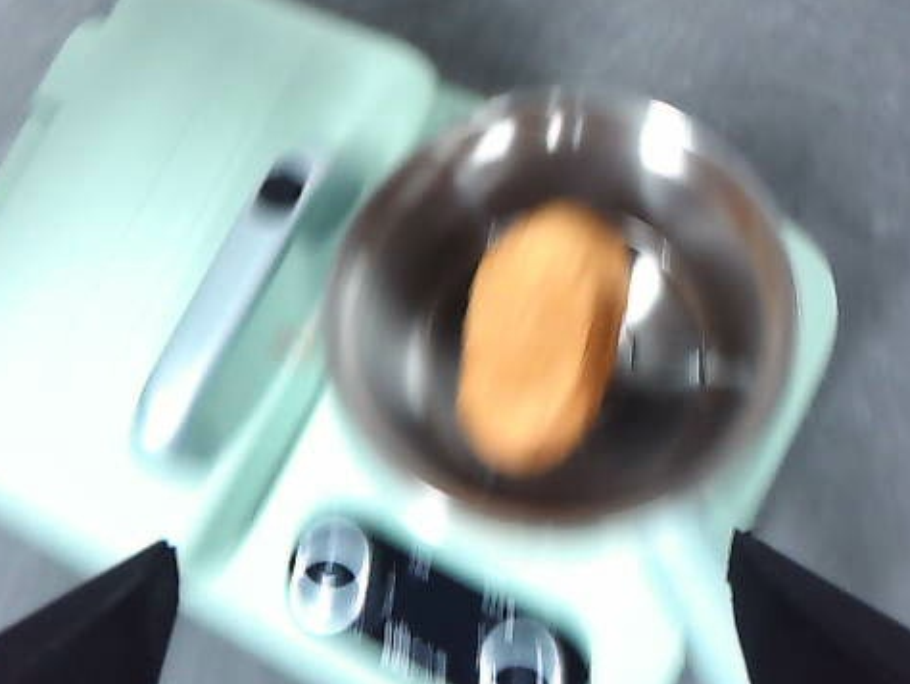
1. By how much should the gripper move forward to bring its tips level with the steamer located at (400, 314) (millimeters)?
173 millimeters
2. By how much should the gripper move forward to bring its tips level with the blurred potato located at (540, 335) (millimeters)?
160 millimeters
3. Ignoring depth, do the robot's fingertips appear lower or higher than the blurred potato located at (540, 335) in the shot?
lower
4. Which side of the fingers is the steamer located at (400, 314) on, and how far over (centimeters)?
left 1.8 centimeters
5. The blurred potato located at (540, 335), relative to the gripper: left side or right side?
right
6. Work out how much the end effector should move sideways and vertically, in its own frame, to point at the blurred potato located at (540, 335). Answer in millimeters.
right 28 millimeters; down 22 millimeters
